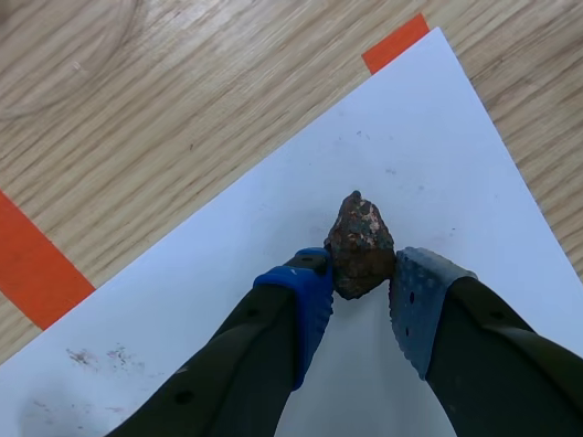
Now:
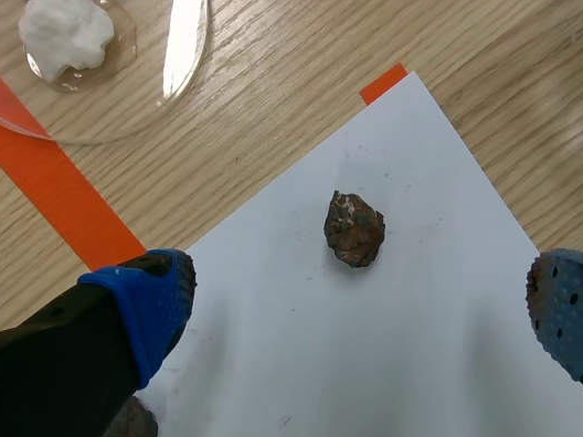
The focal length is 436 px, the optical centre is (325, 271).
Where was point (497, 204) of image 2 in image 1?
[531, 211]
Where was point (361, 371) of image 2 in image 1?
[350, 409]
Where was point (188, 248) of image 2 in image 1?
[130, 264]
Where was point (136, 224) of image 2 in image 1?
[57, 233]
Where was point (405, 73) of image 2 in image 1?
[427, 29]
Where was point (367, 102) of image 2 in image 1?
[372, 69]
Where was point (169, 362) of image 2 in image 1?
[113, 401]
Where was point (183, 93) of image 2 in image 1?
[113, 49]
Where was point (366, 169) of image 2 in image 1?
[366, 163]
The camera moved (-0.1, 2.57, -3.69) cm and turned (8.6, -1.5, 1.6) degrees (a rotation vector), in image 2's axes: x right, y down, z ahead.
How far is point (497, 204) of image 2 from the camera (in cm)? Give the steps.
Same point in image 1: (531, 211)
Lens distortion: small
Corrected for the turn = (531, 211) rotated by (-8.6, 1.5, -1.6) degrees = (542, 271)
Disparity in y = 271 - 204 = 67 px
Pixels from centre = 271 - 271 = 0 px
Depth = (focal length · move down - pixels from centre · move ahead) / disparity = (436 · 2.57 - 0 · (-3.69)) / 67 = (1120.52 - 0) / 67 = 1120.52 / 67 = 16.7 cm
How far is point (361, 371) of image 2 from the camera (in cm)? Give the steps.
Same point in image 1: (350, 409)
Lens distortion: small
Corrected for the turn = (350, 409) rotated by (-8.6, 1.5, -1.6) degrees = (368, 485)
Disparity in y = 485 - 371 = 114 px
Pixels from centre = 485 - 271 = 214 px
Depth = (focal length · move down - pixels from centre · move ahead) / disparity = (436 · 2.57 - 214 · (-3.69)) / 114 = (1120.52 - (-789.66)) / 114 = 1910.18 / 114 = 16.8 cm
